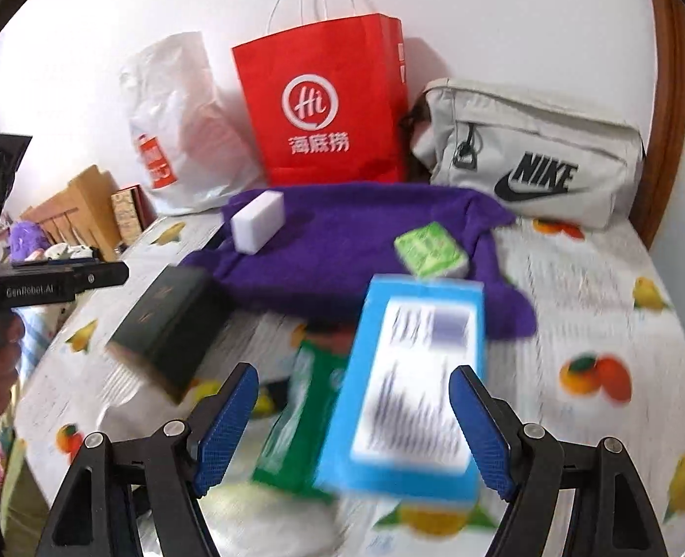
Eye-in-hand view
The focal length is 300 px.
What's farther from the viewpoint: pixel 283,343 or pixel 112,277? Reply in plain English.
Measured from the camera, the farther of pixel 283,343 and pixel 112,277 is pixel 283,343.

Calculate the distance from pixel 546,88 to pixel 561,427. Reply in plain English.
Measured in 3D, the distance from pixel 546,88 to pixel 561,427 is 492 mm.

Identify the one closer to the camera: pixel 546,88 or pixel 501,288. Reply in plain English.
Checking pixel 546,88 against pixel 501,288, the one with less depth is pixel 501,288.

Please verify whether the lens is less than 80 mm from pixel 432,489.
No.

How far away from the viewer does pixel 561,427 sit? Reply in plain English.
Judging by eye, pixel 561,427 is 167 mm from the camera.

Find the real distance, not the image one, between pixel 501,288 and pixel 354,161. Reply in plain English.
The straight-line distance between pixel 501,288 and pixel 354,161 is 280 mm.

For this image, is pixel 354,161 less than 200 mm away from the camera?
No.

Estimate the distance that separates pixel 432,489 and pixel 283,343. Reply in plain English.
The real-world distance between pixel 432,489 and pixel 283,343 is approximately 190 mm.

